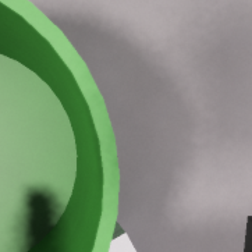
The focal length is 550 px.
* **range to point (145, 49):** 8.1 in
* **depth reading for point (38, 223):** 7.7 in
* **depth to point (36, 213):** 7.7 in
* **camera-to-point (6, 233) distance:** 7.6 in
* **point (137, 140) z-depth:** 8.1 in
* **range to point (149, 143):** 8.1 in
